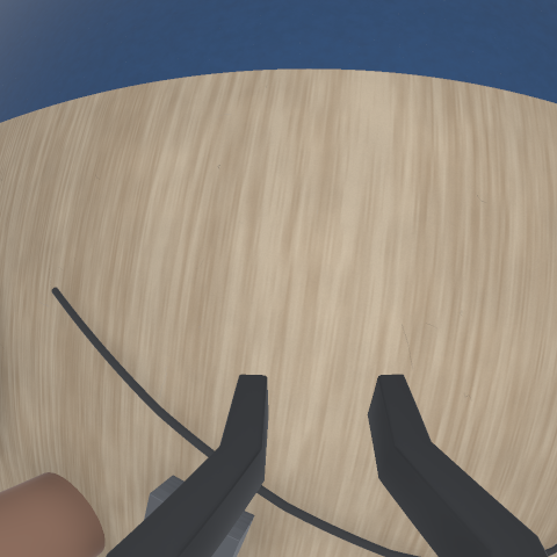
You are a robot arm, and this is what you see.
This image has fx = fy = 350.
**Question:** What's the vertical misalignment between the gripper heading and the mug at 24,523, seen in the wrist cam, in centimeters?
**Answer:** Go 12.0 centimetres down.

**Question:** Robot, how far up or down in your own frame do you need to shift to line up with the spot at pixel 35,125, in centimeters?
**Answer:** Estimate: 7.7 centimetres up.

**Question:** you need to point at the spot at pixel 367,204 - up or down in your camera picture?
**Answer:** Shift up, then it points at the spot at pixel 367,204.

**Question:** Horizontal and vertical move so the jaws point at the spot at pixel 212,446, in centimeters?
**Answer:** Correction is 4.9 centimetres to the left and 8.4 centimetres down.

**Question:** what's the side-to-side gap from the fingers to the mug at 24,523
Report lengths in centimeters.
**Answer:** Best guess: 17.0 centimetres to the left.

**Question:** How much reach is still needed along the approach axis to get level with the spot at pixel 35,125, in centimeters?
**Answer:** About 19.0 centimetres along the axis.

**Question:** Moving forward 2 centimetres along where it's aimed, does the hand stay short of the spot at pixel 212,446? Yes or no?
**Answer:** Yes.

**Question:** How far is it, along the gripper's heading, from the fingertips to the spot at pixel 367,204, in centimeters?
**Answer:** Looks like 9.0 centimetres.

